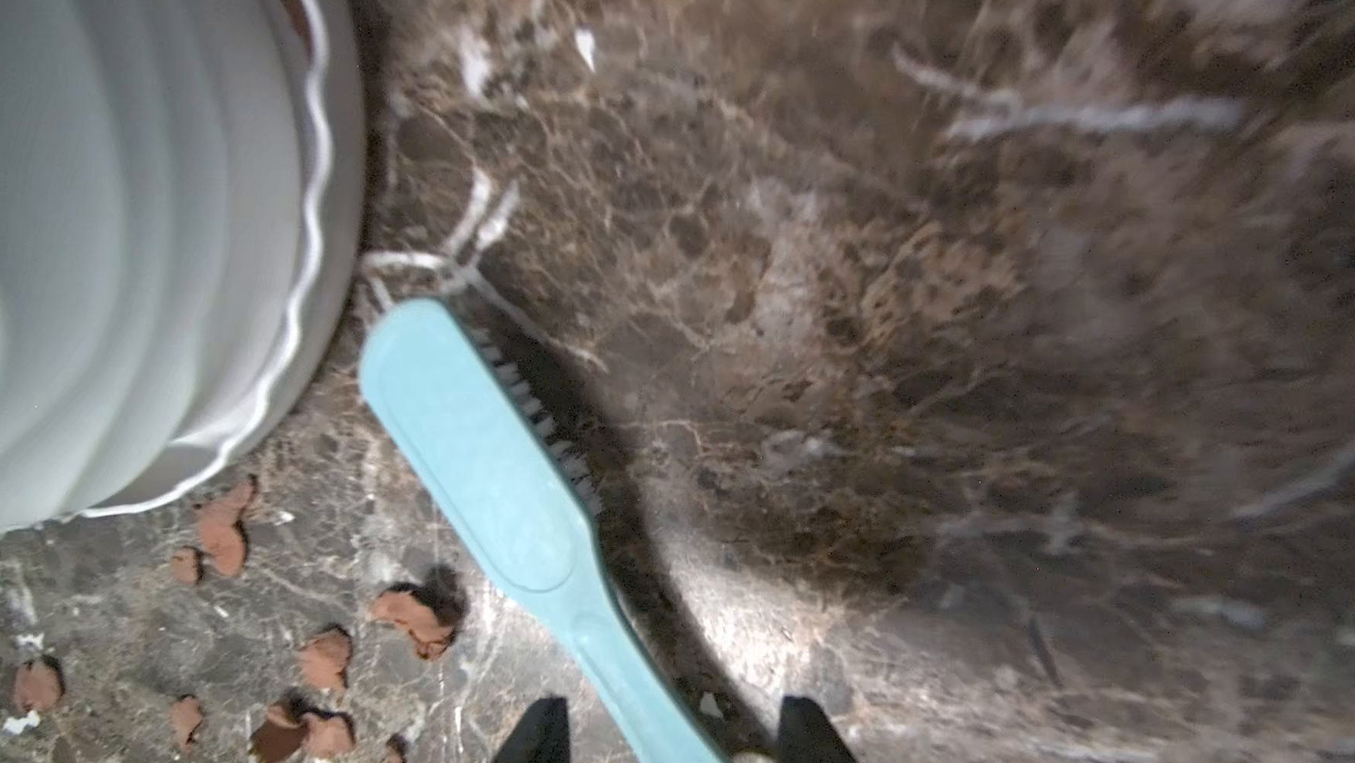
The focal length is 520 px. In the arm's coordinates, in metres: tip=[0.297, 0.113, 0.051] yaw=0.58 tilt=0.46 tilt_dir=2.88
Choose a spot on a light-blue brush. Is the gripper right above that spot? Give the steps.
Light-blue brush: at (465, 421)
Spot straight below the gripper: (718, 613)
Error right in the picture: about -0.058 m
Error up in the picture: about 0.047 m
Picture right, in the arm's axes = (cos(yaw), sin(yaw)) = (cos(0.58), sin(0.58)) = (0.836, 0.548)
Picture up, in the arm's axes = (-sin(yaw), cos(yaw)) = (-0.548, 0.836)
Move = error right * picture right + error up * picture up = -0.058 * (0.836, 0.548) + 0.047 * (-0.548, 0.836) = (-0.074, 0.008) m
Goal = tip + move = (0.297, 0.113) + (-0.074, 0.008) = (0.223, 0.121) m
Distance to move = sqrt((-0.074)^2 + 0.008^2) = 0.074 m
Lined up (within 0.02 m)? 0.074 >= 0.02, so no
